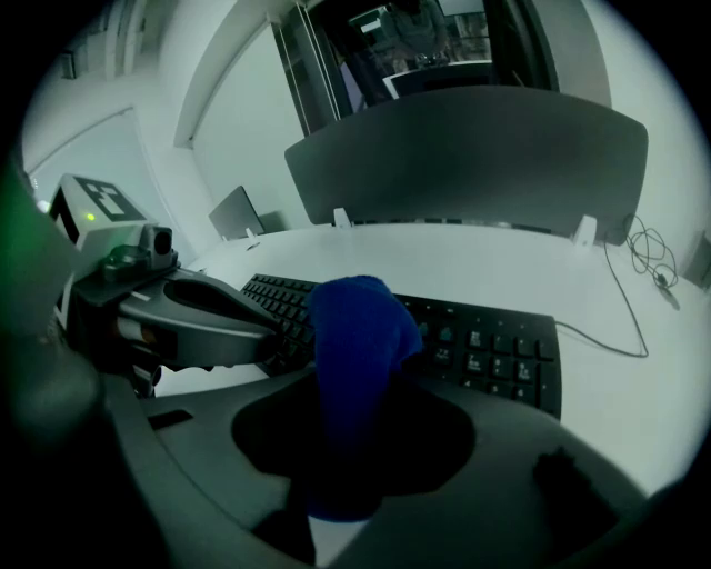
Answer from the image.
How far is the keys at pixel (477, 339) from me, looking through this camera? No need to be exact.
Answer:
The keys at pixel (477, 339) sits 0.11 meters from the camera.
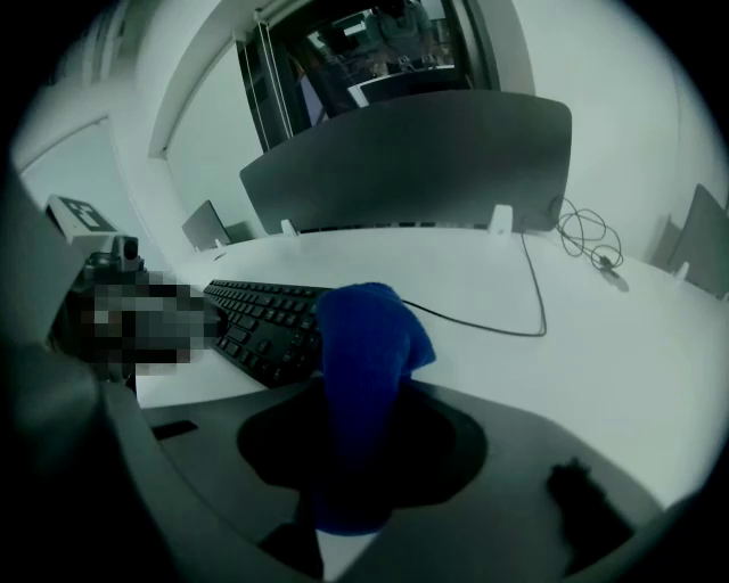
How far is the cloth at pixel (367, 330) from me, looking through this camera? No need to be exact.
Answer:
The cloth at pixel (367, 330) sits 0.08 meters from the camera.
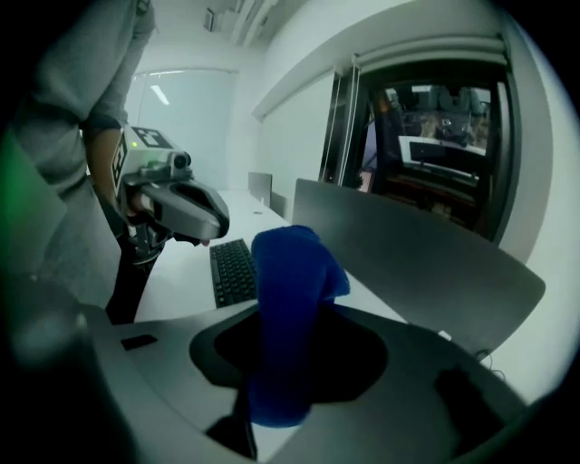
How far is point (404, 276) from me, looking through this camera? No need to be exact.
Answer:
Point (404, 276) sits 0.24 meters from the camera.
